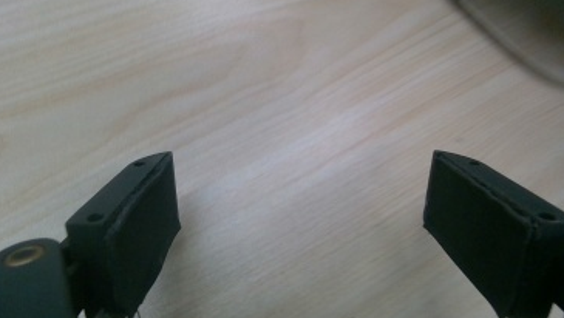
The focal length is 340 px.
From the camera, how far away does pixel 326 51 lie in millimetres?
144

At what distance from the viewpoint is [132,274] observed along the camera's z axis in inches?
2.67

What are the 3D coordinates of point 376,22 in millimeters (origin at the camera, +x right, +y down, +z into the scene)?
(43, -63, 154)

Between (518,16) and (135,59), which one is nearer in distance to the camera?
(135,59)

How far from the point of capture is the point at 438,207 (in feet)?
0.296

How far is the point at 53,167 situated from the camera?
11.1 centimetres

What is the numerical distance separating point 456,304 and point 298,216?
0.056 m

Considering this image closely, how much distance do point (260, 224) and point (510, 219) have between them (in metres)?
0.069

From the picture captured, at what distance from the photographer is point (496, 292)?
0.235 feet

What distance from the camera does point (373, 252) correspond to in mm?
112

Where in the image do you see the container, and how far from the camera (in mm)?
(529, 34), 156 mm

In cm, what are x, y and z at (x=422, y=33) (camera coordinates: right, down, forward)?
(6.5, -5.8, 15.5)

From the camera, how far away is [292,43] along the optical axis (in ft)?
0.473

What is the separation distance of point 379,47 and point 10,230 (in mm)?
155

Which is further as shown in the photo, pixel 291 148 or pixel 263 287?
pixel 291 148

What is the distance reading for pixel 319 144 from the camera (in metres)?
0.126

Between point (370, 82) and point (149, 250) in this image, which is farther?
point (370, 82)

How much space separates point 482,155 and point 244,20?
0.113m
